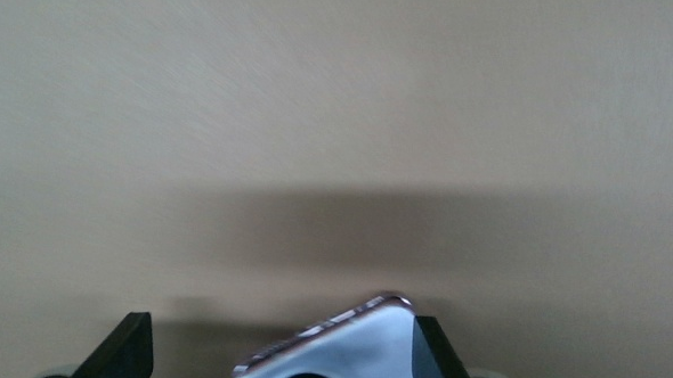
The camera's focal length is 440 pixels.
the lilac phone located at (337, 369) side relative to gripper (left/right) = right
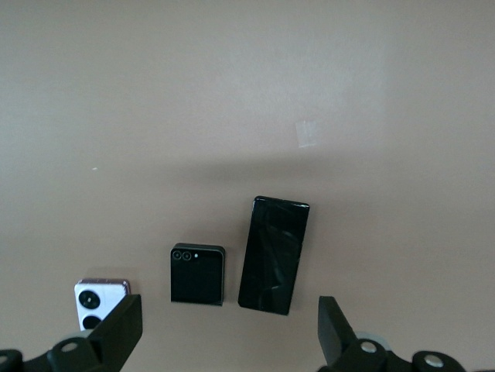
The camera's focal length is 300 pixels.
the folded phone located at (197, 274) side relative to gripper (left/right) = left
